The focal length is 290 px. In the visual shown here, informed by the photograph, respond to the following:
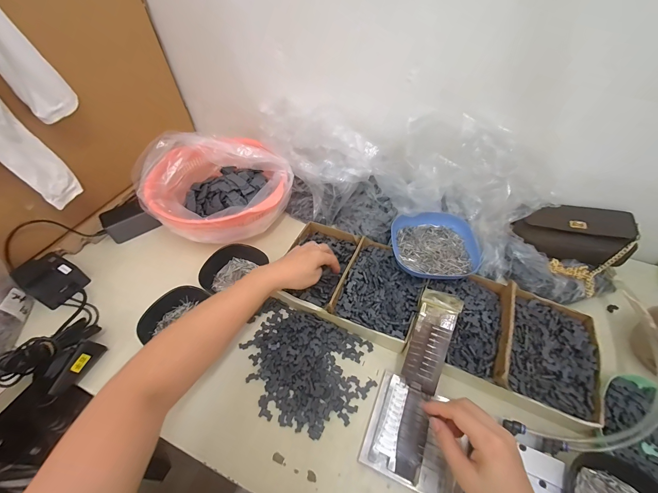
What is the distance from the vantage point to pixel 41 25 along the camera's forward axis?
40.3 centimetres

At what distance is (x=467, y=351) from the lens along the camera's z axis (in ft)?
1.389

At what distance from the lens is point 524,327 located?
44.1 centimetres

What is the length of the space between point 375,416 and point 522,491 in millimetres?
171

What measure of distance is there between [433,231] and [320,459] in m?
0.392

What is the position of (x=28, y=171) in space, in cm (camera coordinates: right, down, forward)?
(-46.5, -11.7, 45.6)

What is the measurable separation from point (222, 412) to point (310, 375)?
0.129 m

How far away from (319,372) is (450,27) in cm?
63.7

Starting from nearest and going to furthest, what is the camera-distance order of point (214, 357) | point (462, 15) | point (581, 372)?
point (214, 357) < point (581, 372) < point (462, 15)

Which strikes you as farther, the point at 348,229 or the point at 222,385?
the point at 348,229

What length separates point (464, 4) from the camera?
512 millimetres

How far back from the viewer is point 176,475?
92.9 centimetres

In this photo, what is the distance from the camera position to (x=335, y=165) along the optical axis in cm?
52.9

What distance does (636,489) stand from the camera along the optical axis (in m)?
0.328

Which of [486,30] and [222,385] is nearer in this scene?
[222,385]

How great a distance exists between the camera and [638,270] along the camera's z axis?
629 mm

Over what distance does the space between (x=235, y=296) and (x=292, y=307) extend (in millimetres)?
153

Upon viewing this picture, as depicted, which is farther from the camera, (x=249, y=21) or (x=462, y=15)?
(x=249, y=21)

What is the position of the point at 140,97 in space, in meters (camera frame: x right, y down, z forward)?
(-0.359, -0.284, 0.562)

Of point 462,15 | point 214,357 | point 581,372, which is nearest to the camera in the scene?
point 214,357

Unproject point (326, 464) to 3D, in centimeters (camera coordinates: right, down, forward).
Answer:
(-0.2, 27.1, 36.5)

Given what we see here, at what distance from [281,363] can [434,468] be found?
0.233m

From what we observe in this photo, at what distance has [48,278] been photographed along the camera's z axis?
1.585 ft
